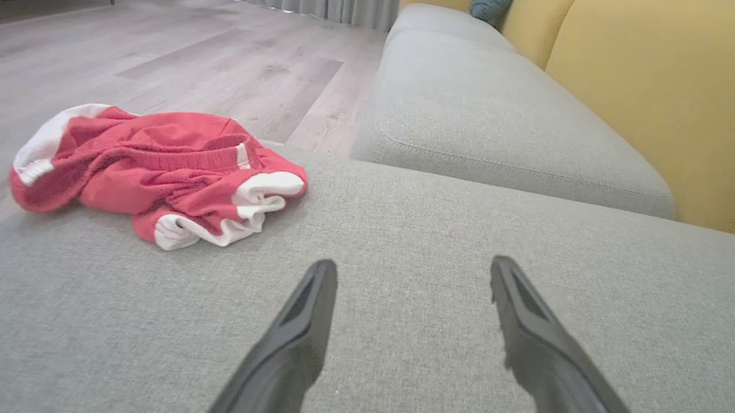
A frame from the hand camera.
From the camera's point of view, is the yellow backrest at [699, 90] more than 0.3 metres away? yep
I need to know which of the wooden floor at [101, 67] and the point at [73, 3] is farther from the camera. It's the point at [73, 3].
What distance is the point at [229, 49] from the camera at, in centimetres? Somewhere near 220.0 centimetres.
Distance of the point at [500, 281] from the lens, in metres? Close to 0.094 metres.
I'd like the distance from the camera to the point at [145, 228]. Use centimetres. Looks like 27.9 centimetres.
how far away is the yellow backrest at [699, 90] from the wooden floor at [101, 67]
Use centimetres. I get 197.2 centimetres.
